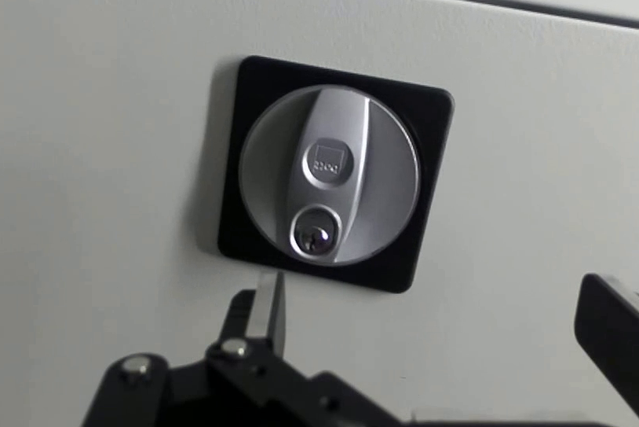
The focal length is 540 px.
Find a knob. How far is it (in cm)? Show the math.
Location: (330, 171)
Endpoints: (265, 111), (393, 239)
Span in the image = √((393 - 265)² + (239 - 111)²) = 181 px
Physical span ≈ 7.9 cm
Distance from the camera = focal length × physical span / span in the image = 540 × 7.9 / 181 = 23.6 cm
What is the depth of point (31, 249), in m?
0.266
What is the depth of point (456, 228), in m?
0.240
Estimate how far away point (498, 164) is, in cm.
23.2
